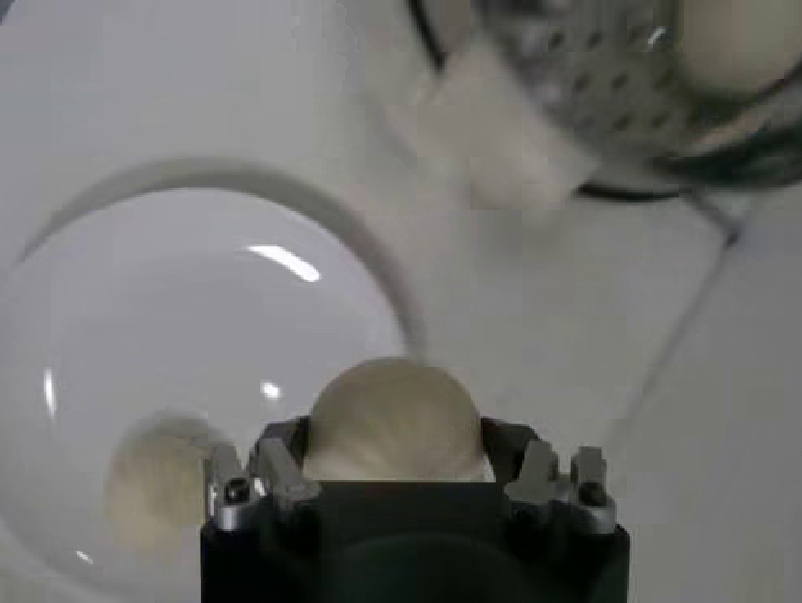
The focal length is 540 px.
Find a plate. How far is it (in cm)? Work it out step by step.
Position in the image: (192, 308)
Edge pixels: (18, 538), (294, 211)
Size in pixels = sqrt((294 - 18)**2 + (538 - 211)**2) = 428 px
Physical size ~ 30.3 cm
Depth = focal length * physical size / size in pixels = 540 * 30.3 / 428 = 38.2 cm
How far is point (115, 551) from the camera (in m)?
0.398
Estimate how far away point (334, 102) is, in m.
0.408
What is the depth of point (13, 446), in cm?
38.0
